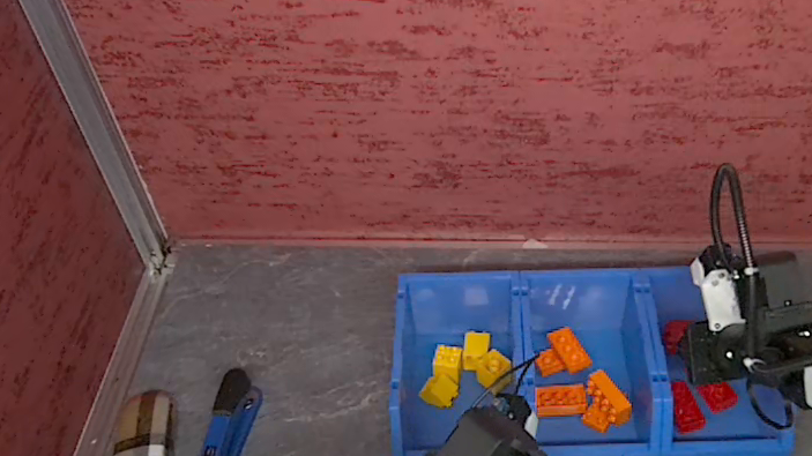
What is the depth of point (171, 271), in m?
1.234
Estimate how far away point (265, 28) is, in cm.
99.8
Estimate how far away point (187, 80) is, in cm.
106.4
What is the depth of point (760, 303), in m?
0.785
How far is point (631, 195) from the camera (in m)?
1.195
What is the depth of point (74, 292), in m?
1.074
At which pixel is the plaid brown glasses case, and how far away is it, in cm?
(144, 427), 100.1 cm
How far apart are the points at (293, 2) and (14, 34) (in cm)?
31.3
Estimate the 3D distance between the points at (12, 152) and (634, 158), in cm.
75.8
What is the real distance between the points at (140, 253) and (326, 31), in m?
0.490
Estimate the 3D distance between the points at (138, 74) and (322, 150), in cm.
24.3
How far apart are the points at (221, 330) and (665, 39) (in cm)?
69.5
